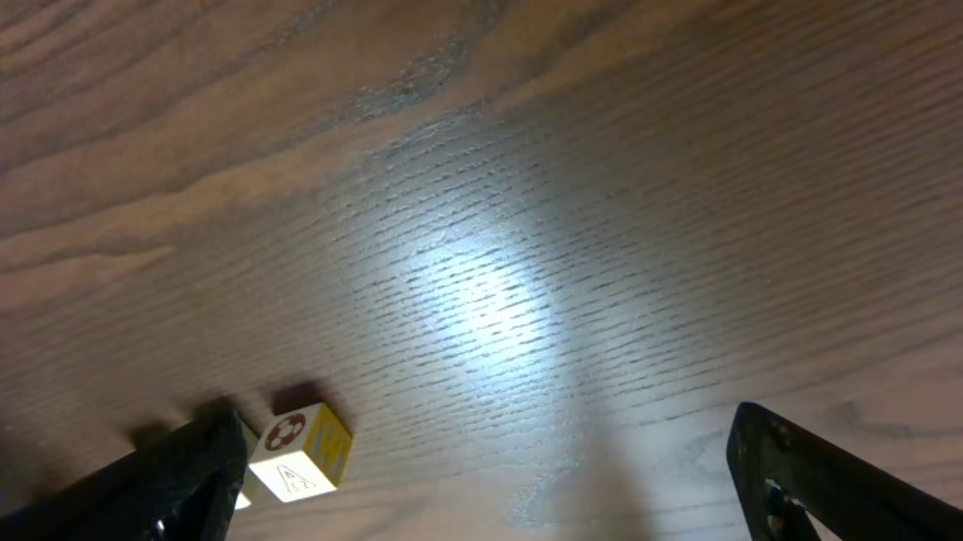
### What is the depth gap between the gripper fingertips and the block at column 298, row 459, along the approach direction only? I need it in cm. Roughly is fine.
It's 9cm.

### How far do the fingertips need to slide left or right to match up with the block at column 298, row 459? I need it in cm. Roughly is fine.
From here, 8cm left.

### Gripper frame: the block at column 298, row 459's up/down offset from the tool axis? I need it in cm. Roughly is fine.
Shift 9cm down to line up.

